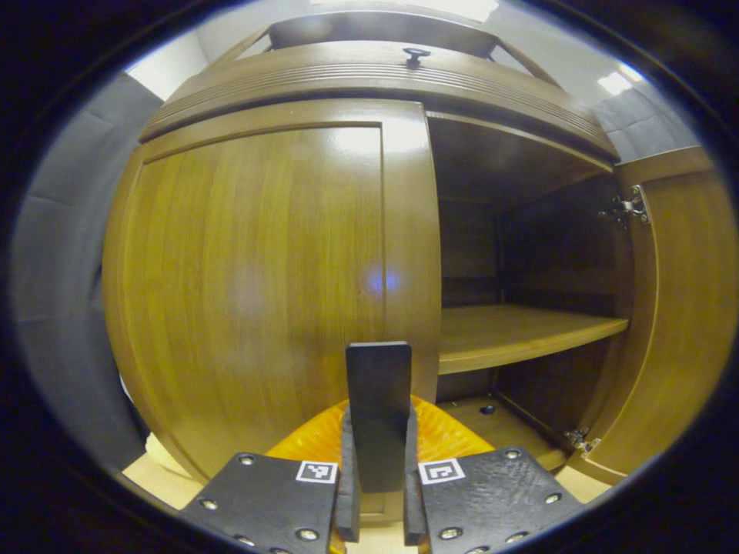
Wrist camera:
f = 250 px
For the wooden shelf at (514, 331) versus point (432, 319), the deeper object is the wooden shelf at (514, 331).
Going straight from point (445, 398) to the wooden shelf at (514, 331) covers 395 millimeters.
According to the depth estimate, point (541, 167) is 234 millimeters from the camera.
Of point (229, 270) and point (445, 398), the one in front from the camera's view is point (229, 270).
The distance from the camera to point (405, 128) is 148 millimeters.
